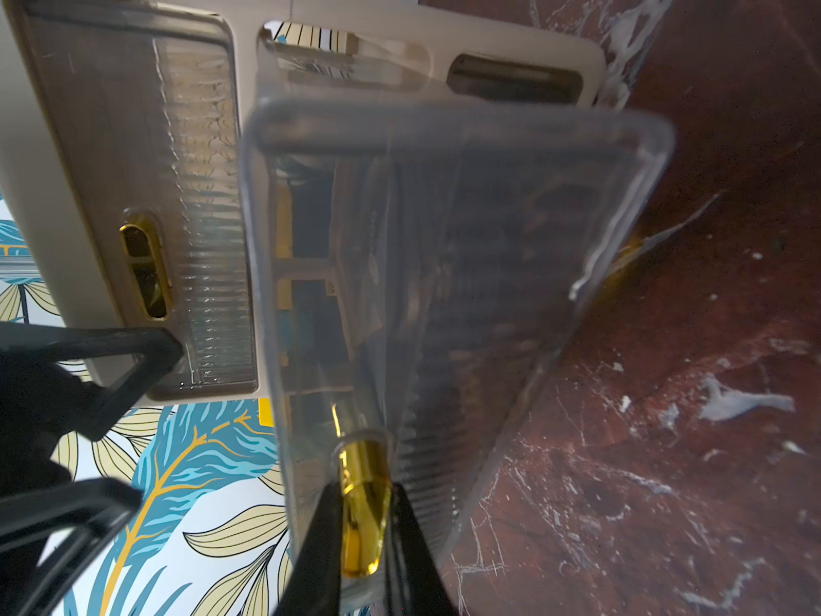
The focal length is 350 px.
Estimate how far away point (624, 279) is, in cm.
15.5
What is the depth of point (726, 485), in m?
0.121
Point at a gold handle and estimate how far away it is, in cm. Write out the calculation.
Location: (360, 534)
Edges: (343, 509), (388, 508)
Apparent size = sqrt((388 - 343)**2 + (509 - 508)**2) = 45 px
Real size ~ 1.1 cm
Depth = focal length * real size / apparent size = 350 * 1.1 / 45 = 8.6 cm
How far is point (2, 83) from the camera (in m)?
0.115
